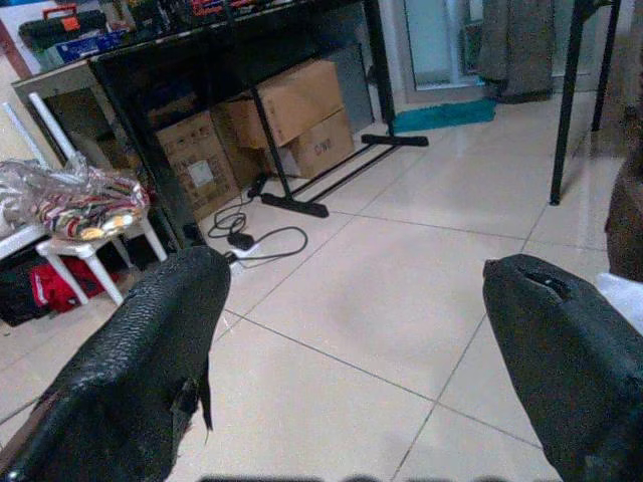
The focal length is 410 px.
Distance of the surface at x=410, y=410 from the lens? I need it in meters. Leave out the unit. 0.771
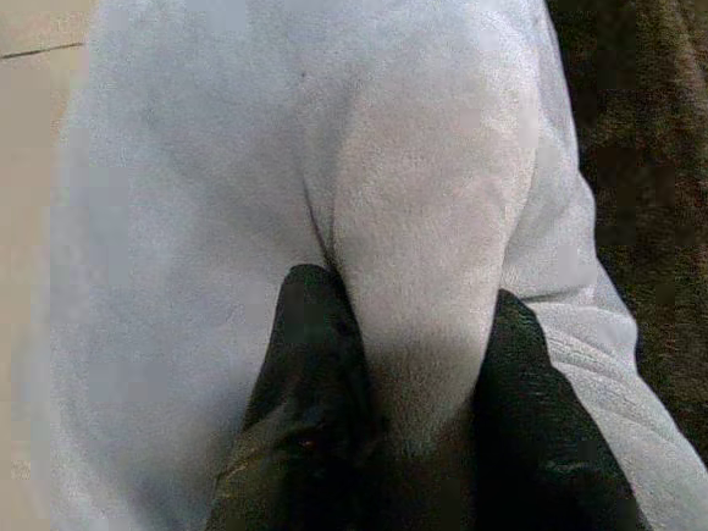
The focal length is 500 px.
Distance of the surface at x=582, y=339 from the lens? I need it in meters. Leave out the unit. 0.113
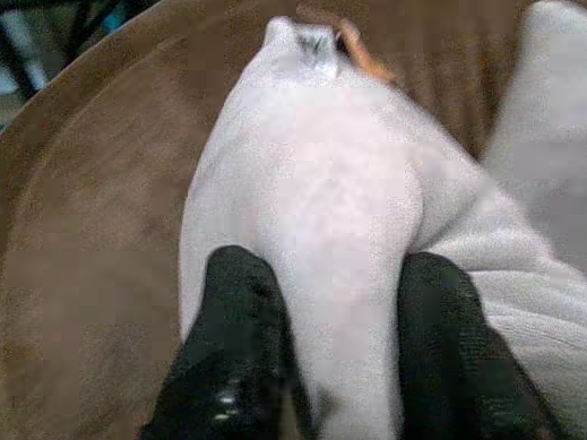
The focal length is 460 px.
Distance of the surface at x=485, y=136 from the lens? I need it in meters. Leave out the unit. 0.440
